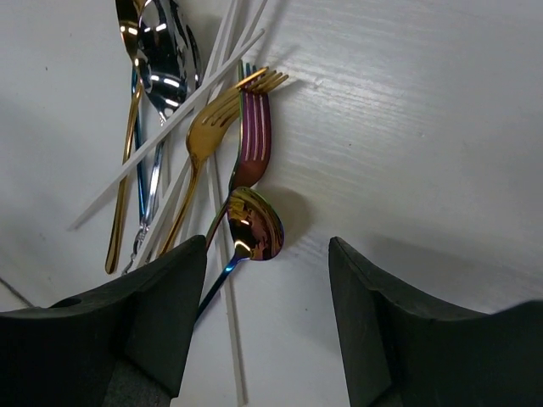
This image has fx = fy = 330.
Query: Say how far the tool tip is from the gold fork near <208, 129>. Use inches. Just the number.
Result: 3.0
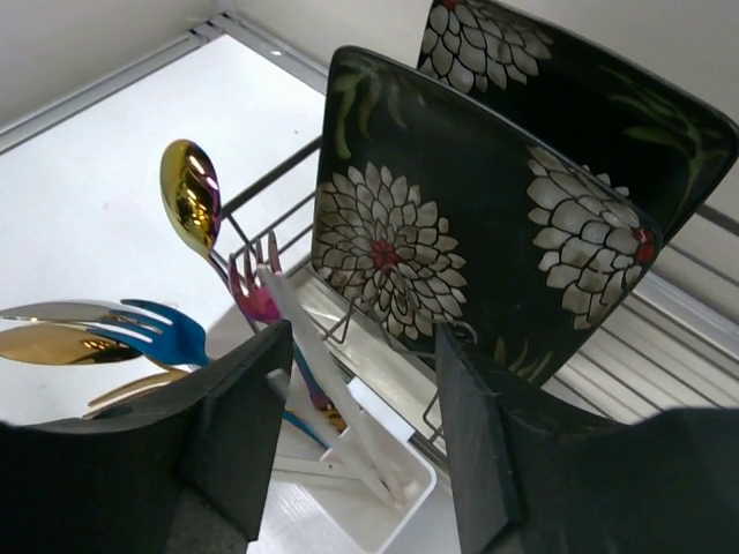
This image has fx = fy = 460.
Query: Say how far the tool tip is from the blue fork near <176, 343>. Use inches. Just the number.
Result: 3.9
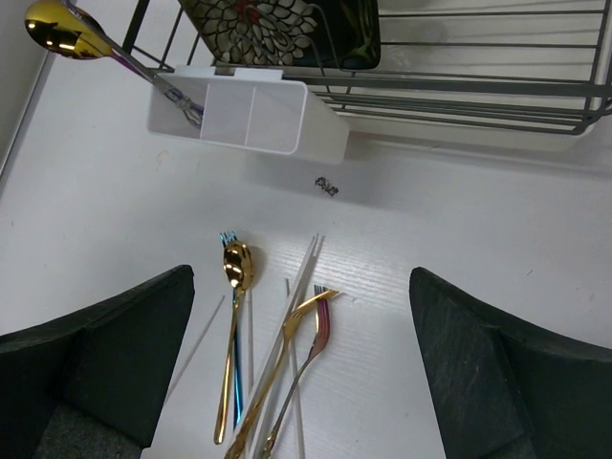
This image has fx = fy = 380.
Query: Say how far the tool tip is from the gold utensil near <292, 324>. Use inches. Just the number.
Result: 9.2
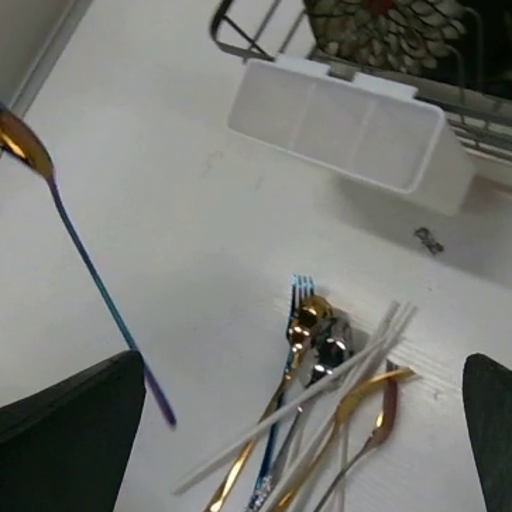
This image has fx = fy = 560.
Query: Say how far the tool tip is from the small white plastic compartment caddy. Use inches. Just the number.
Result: 8.9
